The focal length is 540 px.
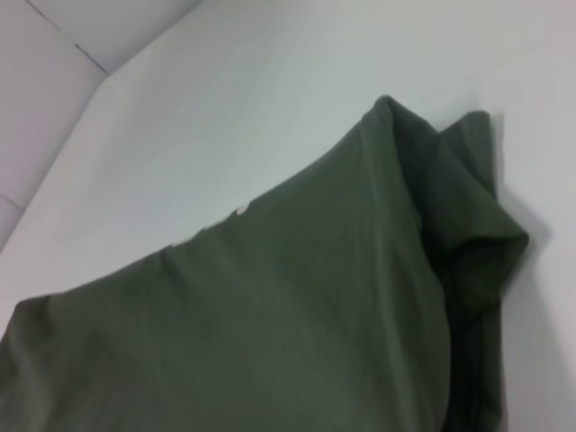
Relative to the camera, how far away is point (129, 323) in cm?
45.9

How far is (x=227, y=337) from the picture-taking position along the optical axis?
370 millimetres

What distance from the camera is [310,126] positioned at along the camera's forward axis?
18.75 inches

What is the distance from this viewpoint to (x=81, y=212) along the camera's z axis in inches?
30.31

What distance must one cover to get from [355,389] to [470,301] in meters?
0.07

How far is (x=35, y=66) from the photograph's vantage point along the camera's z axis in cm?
109.6

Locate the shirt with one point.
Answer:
(297, 315)

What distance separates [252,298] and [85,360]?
0.617 feet

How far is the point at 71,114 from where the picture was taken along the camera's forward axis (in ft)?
3.73

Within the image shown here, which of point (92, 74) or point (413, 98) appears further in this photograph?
point (92, 74)

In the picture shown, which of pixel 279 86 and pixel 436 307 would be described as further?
pixel 279 86

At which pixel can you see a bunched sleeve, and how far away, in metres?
(481,234), 0.281 metres

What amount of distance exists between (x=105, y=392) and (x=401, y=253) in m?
0.27

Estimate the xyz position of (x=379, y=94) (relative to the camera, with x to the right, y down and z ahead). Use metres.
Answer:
(0.069, -0.099, 0.434)

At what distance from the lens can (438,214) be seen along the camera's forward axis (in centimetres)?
30.5

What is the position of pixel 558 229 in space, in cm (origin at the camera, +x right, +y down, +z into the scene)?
(12.6, 0.6, 26.2)

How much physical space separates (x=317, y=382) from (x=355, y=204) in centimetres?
12.0

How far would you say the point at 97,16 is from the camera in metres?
1.09

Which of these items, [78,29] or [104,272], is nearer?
[104,272]
